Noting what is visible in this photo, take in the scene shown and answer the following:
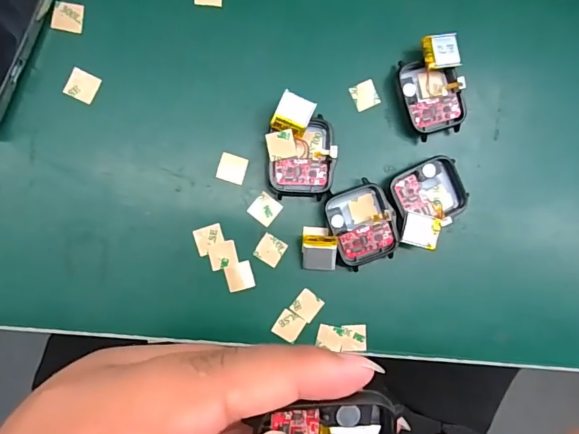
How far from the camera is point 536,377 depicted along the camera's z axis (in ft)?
3.336

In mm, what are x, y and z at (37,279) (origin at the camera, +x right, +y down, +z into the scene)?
(-135, 34, 235)

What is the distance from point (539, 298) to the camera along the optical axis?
0.919 ft

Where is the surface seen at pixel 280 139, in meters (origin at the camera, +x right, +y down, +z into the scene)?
(-0.005, -0.043, 0.242)

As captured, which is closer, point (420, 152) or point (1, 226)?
point (1, 226)

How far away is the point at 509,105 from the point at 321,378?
0.772 ft

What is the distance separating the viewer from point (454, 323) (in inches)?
10.70

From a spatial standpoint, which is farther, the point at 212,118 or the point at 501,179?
the point at 501,179

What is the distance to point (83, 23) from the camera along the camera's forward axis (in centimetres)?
24.0

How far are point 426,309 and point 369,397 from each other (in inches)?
5.91

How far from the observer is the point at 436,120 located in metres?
0.263

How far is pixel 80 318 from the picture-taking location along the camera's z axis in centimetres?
23.8

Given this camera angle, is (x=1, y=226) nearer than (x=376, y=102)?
Yes

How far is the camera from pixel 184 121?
0.247 meters

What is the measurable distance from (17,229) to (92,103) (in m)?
0.078

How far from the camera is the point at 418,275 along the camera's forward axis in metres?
0.271

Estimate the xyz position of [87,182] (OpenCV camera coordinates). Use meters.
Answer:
(-0.109, -0.019, 0.237)

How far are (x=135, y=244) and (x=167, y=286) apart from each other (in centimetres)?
2.9

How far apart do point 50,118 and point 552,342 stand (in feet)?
1.079

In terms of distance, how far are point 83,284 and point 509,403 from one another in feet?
3.474

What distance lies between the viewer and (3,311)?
23.2 cm
